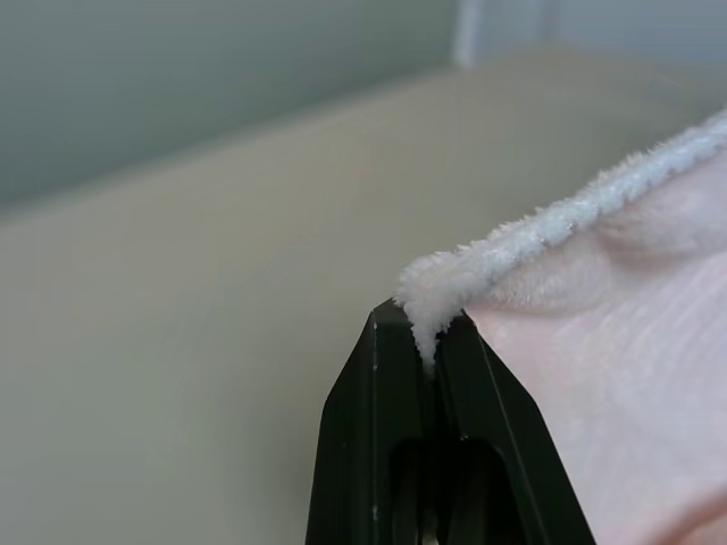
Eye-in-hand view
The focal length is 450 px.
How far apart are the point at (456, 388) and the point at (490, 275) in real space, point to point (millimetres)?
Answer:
26 millimeters.
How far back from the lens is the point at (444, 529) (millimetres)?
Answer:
66 millimeters.
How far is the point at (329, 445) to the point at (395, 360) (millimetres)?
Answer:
16 millimeters.
